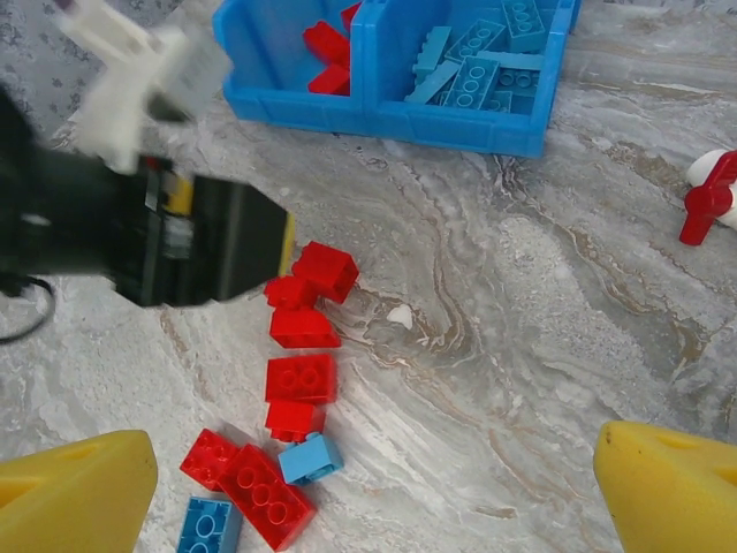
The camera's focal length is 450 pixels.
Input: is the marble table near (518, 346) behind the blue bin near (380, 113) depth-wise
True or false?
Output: false
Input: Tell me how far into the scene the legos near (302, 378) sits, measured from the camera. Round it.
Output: 32 cm
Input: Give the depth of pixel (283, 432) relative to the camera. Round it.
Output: 30 cm
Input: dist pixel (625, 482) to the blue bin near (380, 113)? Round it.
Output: 36 cm
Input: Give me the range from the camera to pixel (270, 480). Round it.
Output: 30 cm
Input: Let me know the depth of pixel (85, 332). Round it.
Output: 41 cm
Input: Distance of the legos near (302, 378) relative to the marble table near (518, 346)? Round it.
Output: 16 cm
